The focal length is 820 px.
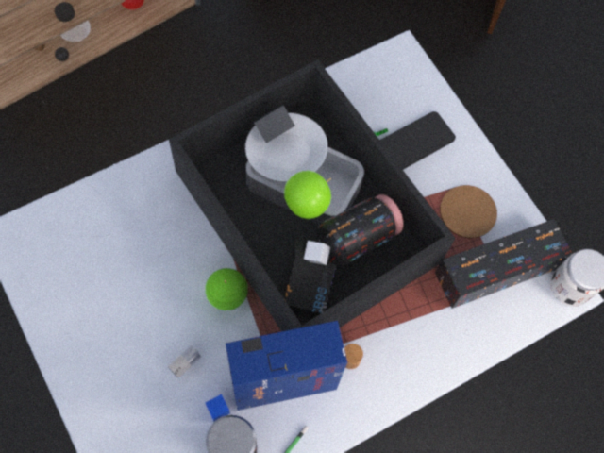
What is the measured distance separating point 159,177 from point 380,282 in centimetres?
45.7

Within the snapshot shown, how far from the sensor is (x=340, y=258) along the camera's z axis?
4.344 ft

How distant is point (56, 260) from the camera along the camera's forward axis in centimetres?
140.8

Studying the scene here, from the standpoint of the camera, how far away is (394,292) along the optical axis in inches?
55.30

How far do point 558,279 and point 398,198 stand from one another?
11.80 inches

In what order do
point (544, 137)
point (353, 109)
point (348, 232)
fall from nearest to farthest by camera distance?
1. point (348, 232)
2. point (353, 109)
3. point (544, 137)

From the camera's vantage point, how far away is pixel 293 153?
4.656 feet

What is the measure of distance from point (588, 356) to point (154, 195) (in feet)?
4.40

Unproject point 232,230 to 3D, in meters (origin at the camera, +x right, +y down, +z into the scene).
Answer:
(-0.111, 0.007, 1.313)

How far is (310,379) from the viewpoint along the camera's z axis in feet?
4.01

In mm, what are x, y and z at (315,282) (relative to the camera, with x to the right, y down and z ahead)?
(23, 93, 1362)

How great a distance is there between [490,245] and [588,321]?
1.02 metres

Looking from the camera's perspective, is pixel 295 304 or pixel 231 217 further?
pixel 231 217

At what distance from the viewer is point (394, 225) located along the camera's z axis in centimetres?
135.4

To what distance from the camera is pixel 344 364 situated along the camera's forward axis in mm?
1175

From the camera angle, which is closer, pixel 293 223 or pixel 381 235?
pixel 381 235

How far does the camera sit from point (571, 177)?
95.30 inches
